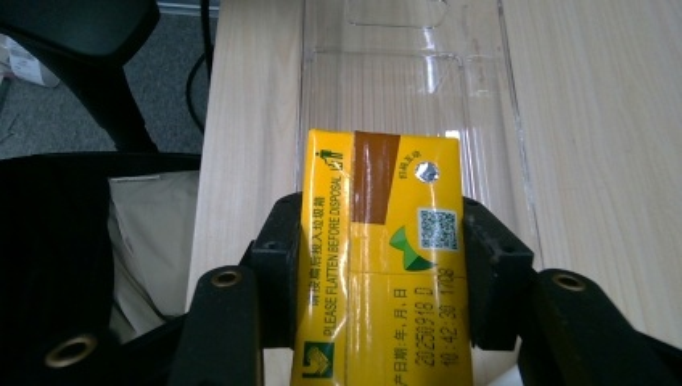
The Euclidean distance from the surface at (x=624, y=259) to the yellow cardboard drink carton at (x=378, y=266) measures 32 cm.
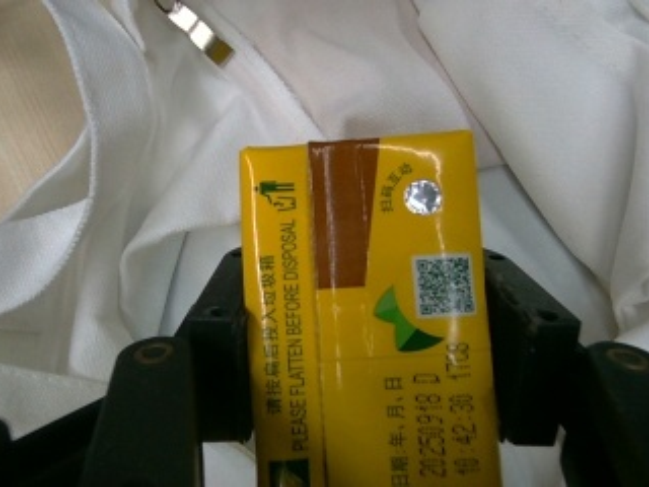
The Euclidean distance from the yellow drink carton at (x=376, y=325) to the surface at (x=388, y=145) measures 3 cm.
